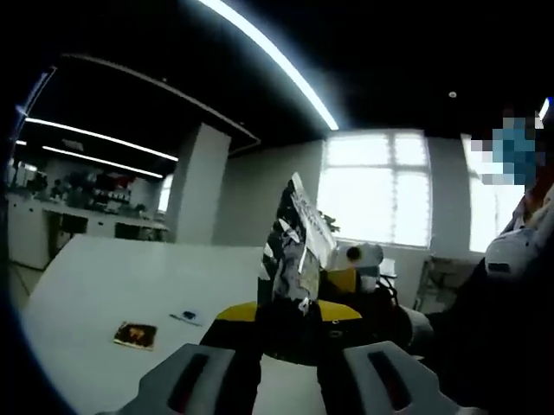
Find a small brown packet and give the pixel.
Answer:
(135, 335)

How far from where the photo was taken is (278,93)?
2275 millimetres

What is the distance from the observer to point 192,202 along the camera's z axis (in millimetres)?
2666

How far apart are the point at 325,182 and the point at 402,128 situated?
5.340 feet

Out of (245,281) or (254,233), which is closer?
(245,281)

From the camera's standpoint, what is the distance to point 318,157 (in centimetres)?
292.9

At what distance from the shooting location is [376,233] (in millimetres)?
2345

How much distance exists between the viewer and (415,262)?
1.942 meters

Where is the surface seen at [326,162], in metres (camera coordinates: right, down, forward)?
(0.678, -0.918, 2.898)

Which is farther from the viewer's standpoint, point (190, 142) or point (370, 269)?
point (190, 142)

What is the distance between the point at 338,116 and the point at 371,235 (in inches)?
78.07

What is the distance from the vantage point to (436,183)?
1.906m

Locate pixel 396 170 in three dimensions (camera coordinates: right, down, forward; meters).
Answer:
(1.621, -0.697, 2.271)

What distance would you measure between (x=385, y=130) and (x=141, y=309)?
129.11 inches

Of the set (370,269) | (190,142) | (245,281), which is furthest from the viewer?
(190,142)

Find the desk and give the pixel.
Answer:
(131, 277)

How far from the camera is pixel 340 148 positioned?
9.156 ft

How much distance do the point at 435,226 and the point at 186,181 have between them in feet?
12.139

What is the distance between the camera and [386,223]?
7.503 ft
